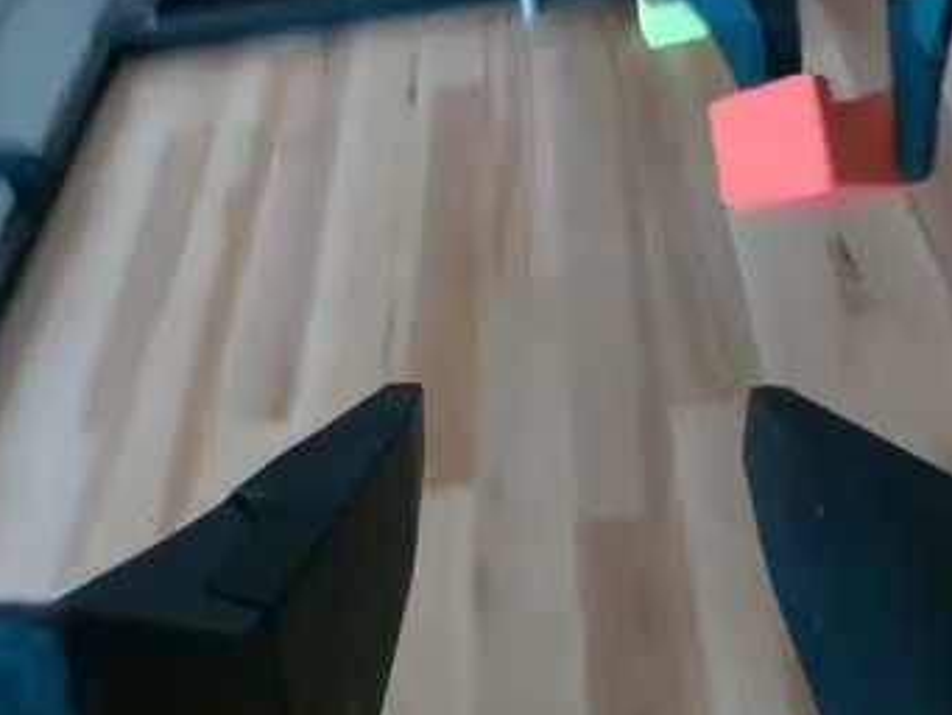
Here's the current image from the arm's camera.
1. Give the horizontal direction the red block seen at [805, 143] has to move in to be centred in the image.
left
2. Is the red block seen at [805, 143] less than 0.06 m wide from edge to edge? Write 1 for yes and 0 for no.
1
